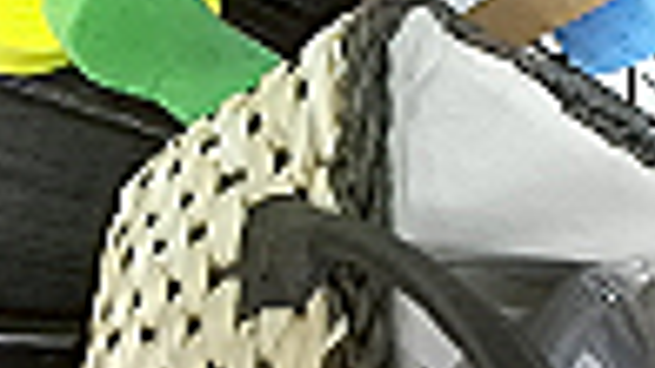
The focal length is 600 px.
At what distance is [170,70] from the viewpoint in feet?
1.792

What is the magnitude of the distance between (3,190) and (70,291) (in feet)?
0.466

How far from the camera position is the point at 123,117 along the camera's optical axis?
2.754 feet

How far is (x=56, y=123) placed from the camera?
808mm

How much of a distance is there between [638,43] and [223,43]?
350mm

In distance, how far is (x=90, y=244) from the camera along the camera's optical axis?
2.605 feet

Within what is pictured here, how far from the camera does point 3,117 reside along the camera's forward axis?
778 millimetres

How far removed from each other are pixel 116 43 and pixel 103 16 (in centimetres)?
2.4

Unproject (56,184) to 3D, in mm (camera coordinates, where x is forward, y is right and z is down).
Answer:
(794, -335, 1)

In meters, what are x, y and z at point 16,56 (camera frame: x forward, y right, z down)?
(0.542, -0.259, -0.107)

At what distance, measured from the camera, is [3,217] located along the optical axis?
0.757 m

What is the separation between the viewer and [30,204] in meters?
0.773

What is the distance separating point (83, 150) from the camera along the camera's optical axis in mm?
818

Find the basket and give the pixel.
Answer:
(223, 351)
